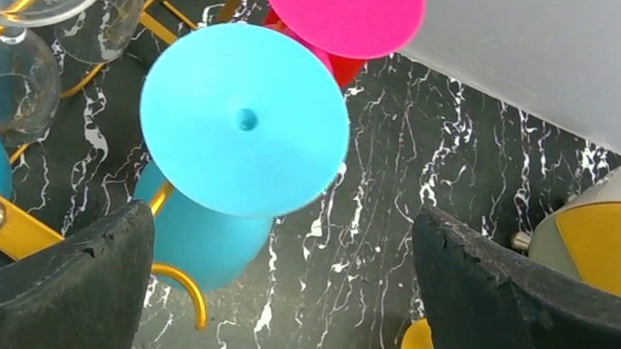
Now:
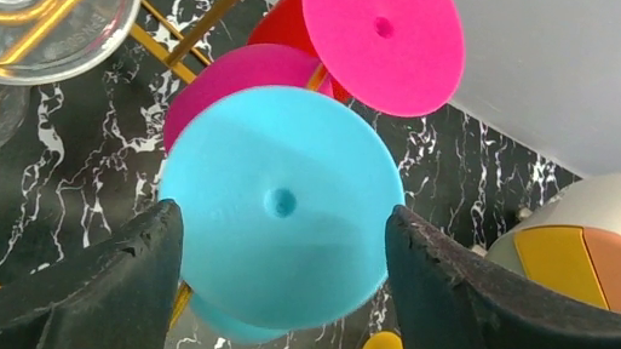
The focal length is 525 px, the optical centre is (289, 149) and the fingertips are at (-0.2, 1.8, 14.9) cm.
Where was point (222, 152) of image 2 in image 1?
[188, 77]
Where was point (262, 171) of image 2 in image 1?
[225, 94]
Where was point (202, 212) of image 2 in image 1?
[174, 132]
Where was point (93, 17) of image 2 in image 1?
out of view
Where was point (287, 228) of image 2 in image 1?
[253, 139]
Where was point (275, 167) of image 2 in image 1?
[236, 91]
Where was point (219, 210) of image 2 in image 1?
[189, 123]
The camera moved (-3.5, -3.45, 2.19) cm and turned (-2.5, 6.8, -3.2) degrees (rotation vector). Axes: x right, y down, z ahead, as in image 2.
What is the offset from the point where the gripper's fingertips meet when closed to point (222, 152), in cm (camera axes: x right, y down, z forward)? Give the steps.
In image 1: (188, 77)
Lens distortion: small
Corrected for the turn = (188, 77) rotated by (2.5, -6.8, 3.2) degrees = (126, 43)
Parallax in y = 43 - 152 = -109 px
Pixels from centre = 43 - 149 = -106 px
Depth = (focal length * move down - pixels from centre * move ahead) / parallax = (525 * (-3.45) - (-106) * 2.19) / (-109) = (-1811.25 - (-232.14)) / (-109) = -1579.11 / (-109) = 14.5 cm
Right of the camera = (x - centre x) * depth / focal length = (222 - 289) * 14.5 / 525 = -1.9 cm
Down from the camera = (y - centre y) * depth / focal length = (152 - 149) * 14.5 / 525 = 0.1 cm
Offset = (right, down, depth) - fingertips = (-1.9, 0.1, 14.5) - (-0.2, 1.8, 14.9) = (-1.7, -1.7, -0.4) cm
Between the fingers? maybe
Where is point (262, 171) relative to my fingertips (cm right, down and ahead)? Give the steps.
In image 1: (225, 94)
Lens distortion: small
Corrected for the turn = (225, 94) rotated by (2.5, -6.8, 3.2) degrees = (164, 64)
Parallax in y = 64 - 171 = -107 px
Pixels from centre = 64 - 149 = -85 px
Depth = (focal length * move down - pixels from centre * move ahead) / parallax = (525 * (-3.45) - (-85) * 2.19) / (-107) = (-1811.25 - (-186.15)) / (-107) = -1625.1 / (-107) = 15.2 cm
Right of the camera = (x - centre x) * depth / focal length = (262 - 289) * 15.2 / 525 = -0.8 cm
Down from the camera = (y - centre y) * depth / focal length = (171 - 149) * 15.2 / 525 = 0.6 cm
Offset = (right, down, depth) - fingertips = (-0.8, 0.6, 15.2) - (-0.2, 1.8, 14.9) = (-0.6, -1.2, 0.3) cm
Between the fingers? maybe
